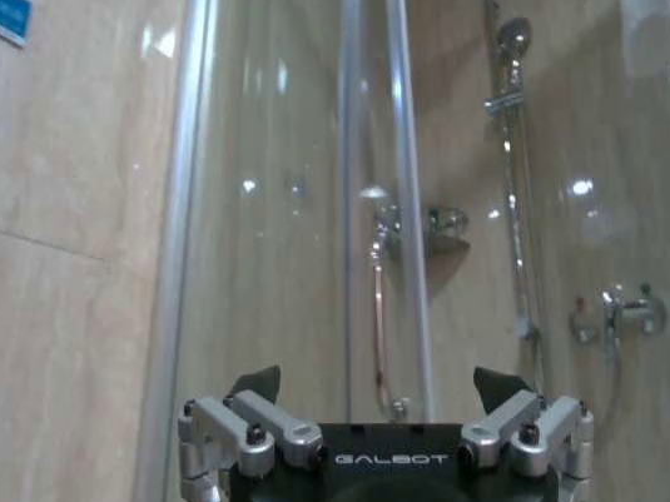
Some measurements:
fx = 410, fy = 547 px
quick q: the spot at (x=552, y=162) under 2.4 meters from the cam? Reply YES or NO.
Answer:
YES
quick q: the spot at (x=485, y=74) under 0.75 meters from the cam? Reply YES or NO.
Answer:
NO
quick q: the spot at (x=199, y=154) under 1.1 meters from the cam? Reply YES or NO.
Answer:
YES
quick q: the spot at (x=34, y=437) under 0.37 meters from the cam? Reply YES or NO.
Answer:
NO
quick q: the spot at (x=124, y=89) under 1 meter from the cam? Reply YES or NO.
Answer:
YES
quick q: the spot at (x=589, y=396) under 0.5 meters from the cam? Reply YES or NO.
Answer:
NO
